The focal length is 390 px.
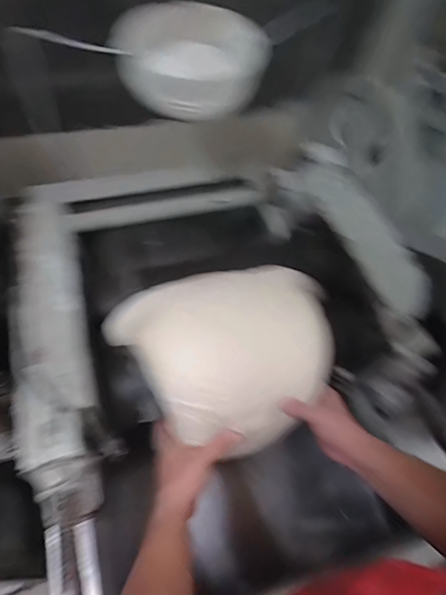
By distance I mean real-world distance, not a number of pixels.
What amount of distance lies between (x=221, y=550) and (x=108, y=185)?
93.8cm

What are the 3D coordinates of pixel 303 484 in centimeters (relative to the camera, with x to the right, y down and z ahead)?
(19.4, 44.9, 93.8)

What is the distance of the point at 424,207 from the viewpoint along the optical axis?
1065mm

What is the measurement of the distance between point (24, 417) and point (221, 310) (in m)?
0.28

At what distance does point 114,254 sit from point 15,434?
61.5 centimetres

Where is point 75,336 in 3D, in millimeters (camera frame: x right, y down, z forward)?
(-178, 47, 471)

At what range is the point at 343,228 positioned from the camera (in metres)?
0.61

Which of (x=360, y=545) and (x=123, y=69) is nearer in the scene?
(x=123, y=69)

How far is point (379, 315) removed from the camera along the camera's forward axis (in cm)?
56.5

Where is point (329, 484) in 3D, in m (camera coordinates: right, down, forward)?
(0.254, 0.446, 0.933)

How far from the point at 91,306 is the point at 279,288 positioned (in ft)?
0.92

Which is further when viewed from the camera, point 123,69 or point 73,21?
point 73,21

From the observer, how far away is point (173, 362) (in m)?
0.51

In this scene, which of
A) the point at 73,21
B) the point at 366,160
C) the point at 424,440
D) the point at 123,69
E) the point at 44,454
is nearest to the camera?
the point at 44,454

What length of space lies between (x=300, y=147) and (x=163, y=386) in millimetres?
671

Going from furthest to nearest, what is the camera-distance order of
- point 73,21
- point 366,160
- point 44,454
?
point 366,160 → point 73,21 → point 44,454

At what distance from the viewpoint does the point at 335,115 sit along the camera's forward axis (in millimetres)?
977

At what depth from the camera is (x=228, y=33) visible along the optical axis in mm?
564

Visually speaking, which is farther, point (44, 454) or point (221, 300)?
point (221, 300)

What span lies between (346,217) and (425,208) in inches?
23.59

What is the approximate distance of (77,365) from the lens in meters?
0.45

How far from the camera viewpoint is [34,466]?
464 millimetres

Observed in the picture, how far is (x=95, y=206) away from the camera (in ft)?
3.15
